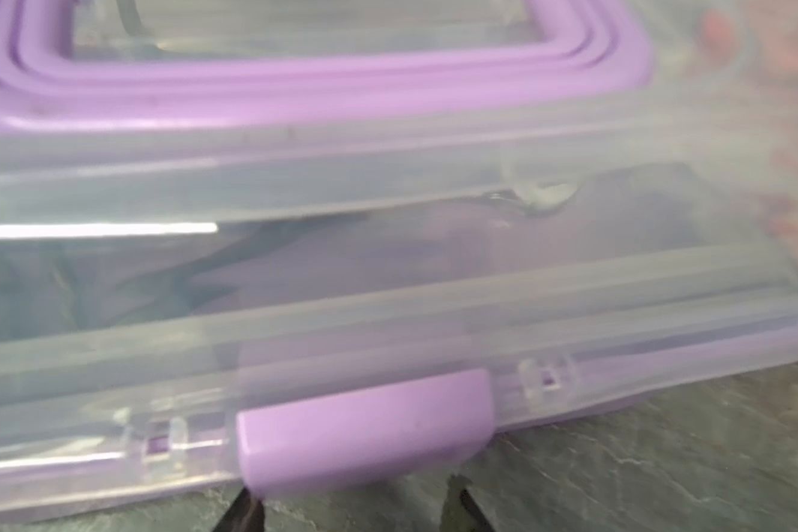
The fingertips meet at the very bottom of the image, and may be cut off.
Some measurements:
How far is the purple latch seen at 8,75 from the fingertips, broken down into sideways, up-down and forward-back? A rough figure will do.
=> 0.06m to the left, then 0.09m up, then 0.02m forward
